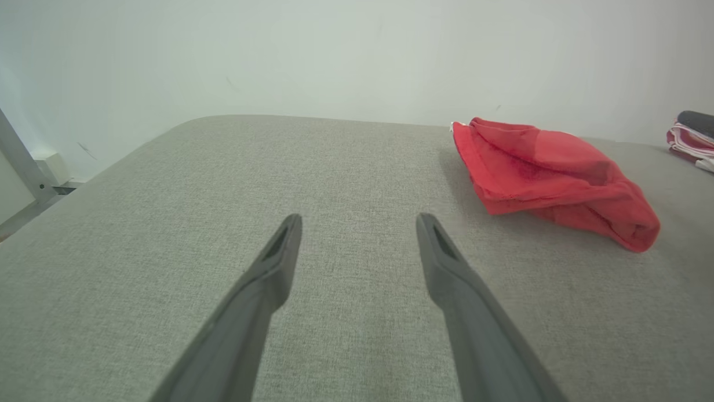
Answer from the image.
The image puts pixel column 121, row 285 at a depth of 19.6 cm.
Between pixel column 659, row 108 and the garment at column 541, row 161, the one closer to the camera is the garment at column 541, row 161.
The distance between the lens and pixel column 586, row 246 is 23.2 cm.
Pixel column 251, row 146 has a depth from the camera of 36.8 cm.
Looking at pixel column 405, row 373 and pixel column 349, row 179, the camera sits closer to pixel column 405, row 373.
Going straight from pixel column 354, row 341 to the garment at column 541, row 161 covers 19.6 cm.
